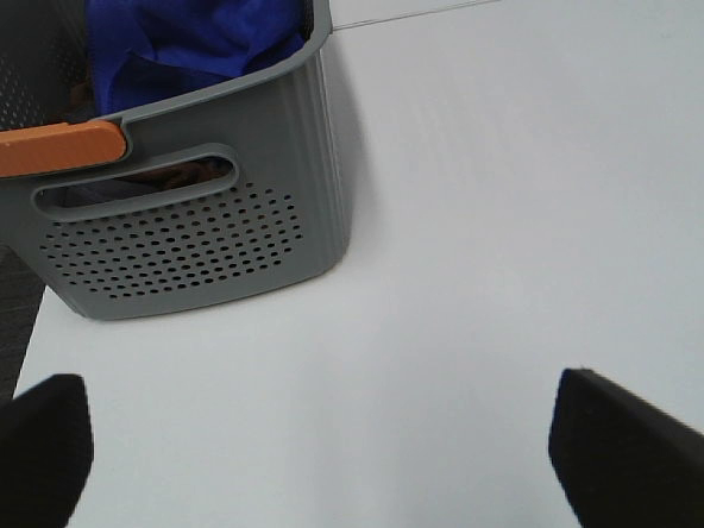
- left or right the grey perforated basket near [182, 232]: left
